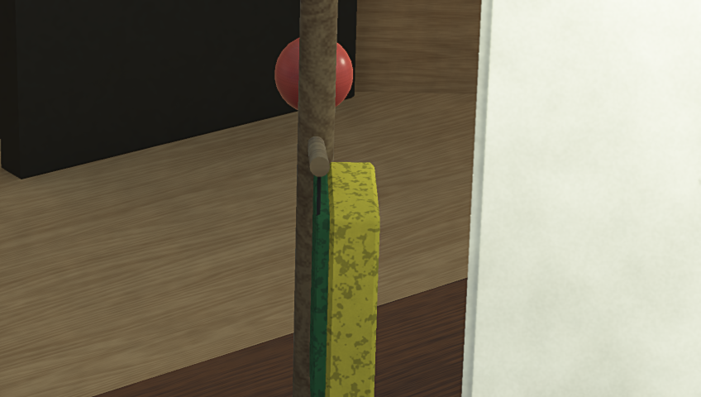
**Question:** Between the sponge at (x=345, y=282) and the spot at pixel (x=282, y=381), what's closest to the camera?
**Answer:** sponge at (x=345, y=282)

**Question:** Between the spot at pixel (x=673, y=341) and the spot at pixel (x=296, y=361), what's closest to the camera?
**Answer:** spot at pixel (x=673, y=341)

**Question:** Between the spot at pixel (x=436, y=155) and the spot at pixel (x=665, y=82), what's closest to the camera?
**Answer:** spot at pixel (x=665, y=82)

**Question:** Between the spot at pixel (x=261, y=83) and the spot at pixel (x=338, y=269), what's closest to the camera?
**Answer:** spot at pixel (x=338, y=269)

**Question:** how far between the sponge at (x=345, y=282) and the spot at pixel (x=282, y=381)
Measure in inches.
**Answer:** 18.5

